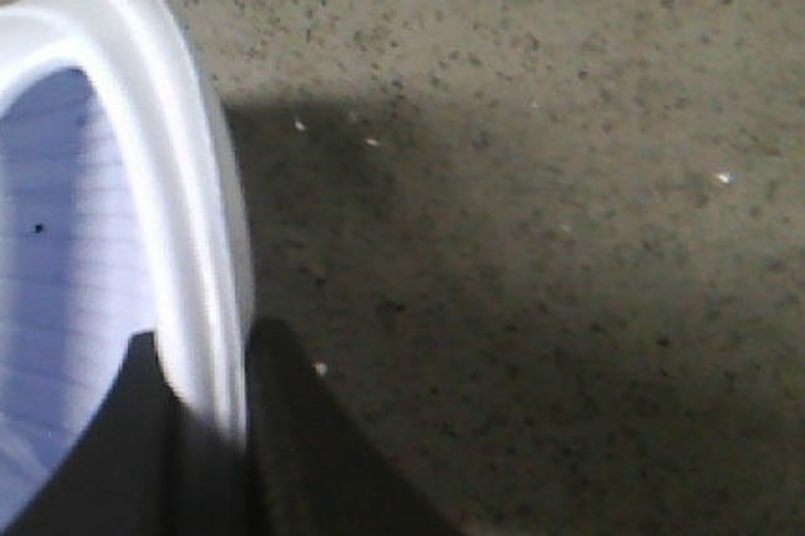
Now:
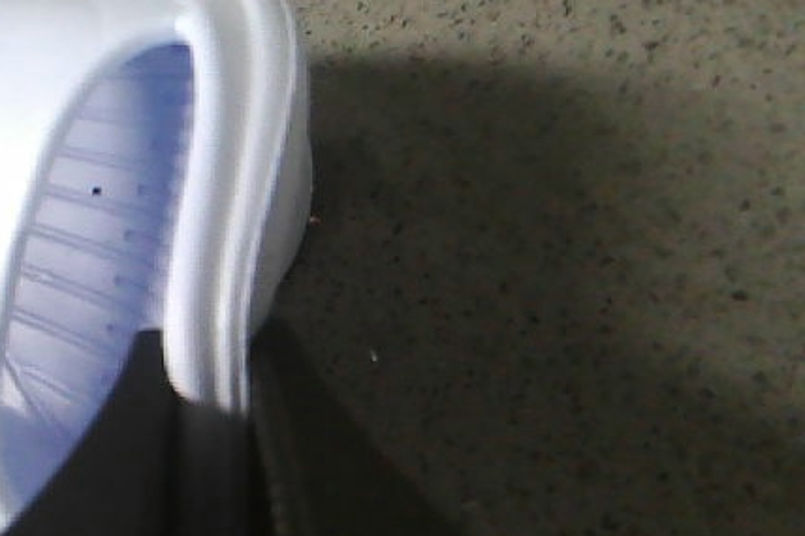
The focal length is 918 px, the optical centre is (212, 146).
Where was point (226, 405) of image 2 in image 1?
moved
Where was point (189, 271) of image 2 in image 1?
moved
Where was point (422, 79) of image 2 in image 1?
out of view
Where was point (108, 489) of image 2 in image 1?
on the gripper
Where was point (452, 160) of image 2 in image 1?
out of view
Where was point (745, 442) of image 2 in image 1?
hidden
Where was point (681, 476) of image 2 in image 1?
hidden
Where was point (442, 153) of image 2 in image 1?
out of view
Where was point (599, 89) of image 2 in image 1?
hidden
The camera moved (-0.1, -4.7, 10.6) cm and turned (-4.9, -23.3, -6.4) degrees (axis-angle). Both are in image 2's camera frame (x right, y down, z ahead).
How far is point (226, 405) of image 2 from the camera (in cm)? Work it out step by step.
Same point in image 1: it moved, so can't triangulate
Depth: about 9.5 cm
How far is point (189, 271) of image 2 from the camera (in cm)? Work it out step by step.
Same point in image 1: it moved, so can't triangulate
Depth: about 10.1 cm
